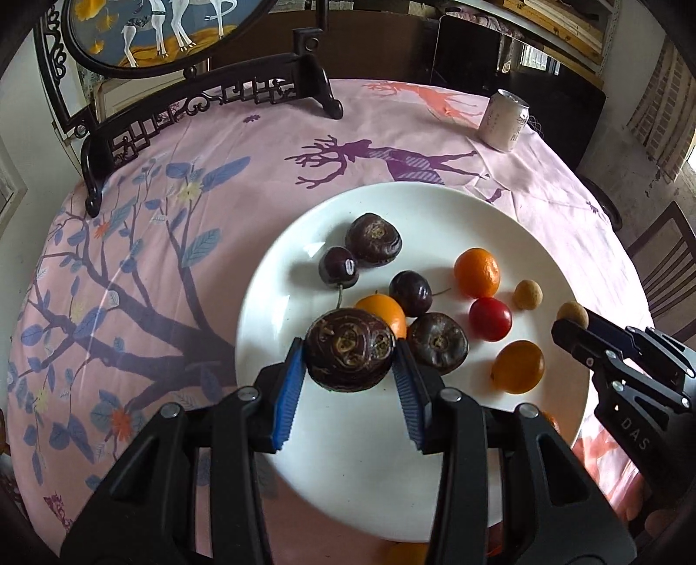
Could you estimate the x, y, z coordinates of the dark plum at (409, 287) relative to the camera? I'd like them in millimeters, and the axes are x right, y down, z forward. (38, 7, 163)
